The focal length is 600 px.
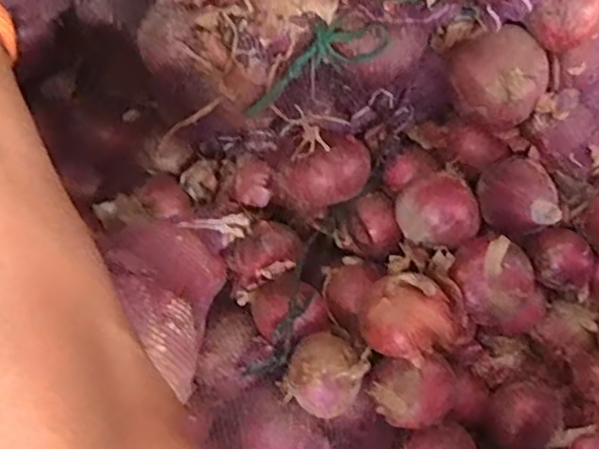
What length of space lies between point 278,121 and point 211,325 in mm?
227

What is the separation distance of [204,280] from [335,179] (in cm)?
26.0

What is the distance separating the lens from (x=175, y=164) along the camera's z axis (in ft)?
2.401

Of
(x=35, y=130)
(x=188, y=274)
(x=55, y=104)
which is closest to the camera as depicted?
(x=35, y=130)

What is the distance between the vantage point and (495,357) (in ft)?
2.170

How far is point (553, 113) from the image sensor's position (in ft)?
1.996

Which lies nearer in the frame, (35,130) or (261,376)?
(35,130)

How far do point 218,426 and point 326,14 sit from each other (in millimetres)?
406

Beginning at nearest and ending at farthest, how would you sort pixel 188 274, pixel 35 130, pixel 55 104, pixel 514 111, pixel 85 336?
1. pixel 85 336
2. pixel 35 130
3. pixel 188 274
4. pixel 514 111
5. pixel 55 104

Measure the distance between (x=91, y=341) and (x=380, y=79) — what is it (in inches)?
17.87

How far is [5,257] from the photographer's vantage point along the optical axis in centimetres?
20.0

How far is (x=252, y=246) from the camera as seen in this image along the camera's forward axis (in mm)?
653

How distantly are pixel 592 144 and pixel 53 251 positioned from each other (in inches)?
23.27

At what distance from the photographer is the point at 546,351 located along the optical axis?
0.660m

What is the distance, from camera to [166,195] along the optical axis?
0.701m

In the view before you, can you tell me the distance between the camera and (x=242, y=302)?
0.646 m

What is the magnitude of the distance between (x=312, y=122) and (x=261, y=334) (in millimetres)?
224

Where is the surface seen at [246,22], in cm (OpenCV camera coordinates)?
(-4.8, -18.0, 53.5)

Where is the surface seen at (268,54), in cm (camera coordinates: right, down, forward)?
(-2.8, -15.7, 55.3)

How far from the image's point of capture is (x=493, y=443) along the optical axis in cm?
64.5

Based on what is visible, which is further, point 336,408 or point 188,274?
point 336,408

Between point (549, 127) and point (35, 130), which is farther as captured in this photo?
point (549, 127)

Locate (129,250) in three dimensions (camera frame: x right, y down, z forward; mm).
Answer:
(-108, 17, 382)
